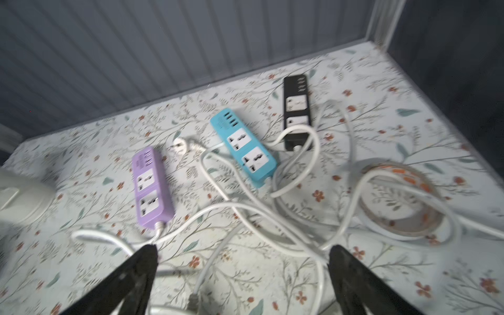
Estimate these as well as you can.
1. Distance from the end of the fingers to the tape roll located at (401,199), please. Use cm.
25.7
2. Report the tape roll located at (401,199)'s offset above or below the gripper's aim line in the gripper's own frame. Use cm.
6.9 down
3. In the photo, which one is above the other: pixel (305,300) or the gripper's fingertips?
the gripper's fingertips
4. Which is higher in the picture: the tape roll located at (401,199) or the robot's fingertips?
the tape roll located at (401,199)
